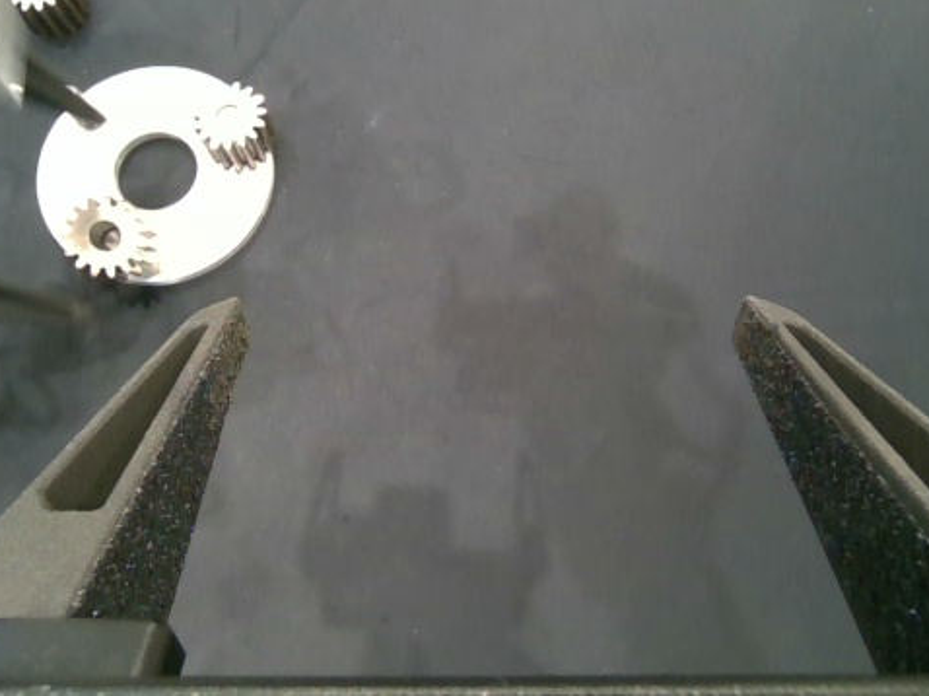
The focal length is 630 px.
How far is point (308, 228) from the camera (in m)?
0.377
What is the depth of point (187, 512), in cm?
9.5
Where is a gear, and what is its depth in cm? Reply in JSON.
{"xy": [236, 131], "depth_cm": 36.3}
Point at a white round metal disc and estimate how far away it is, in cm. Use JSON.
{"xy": [148, 102], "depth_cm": 38.2}
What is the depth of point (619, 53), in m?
0.405
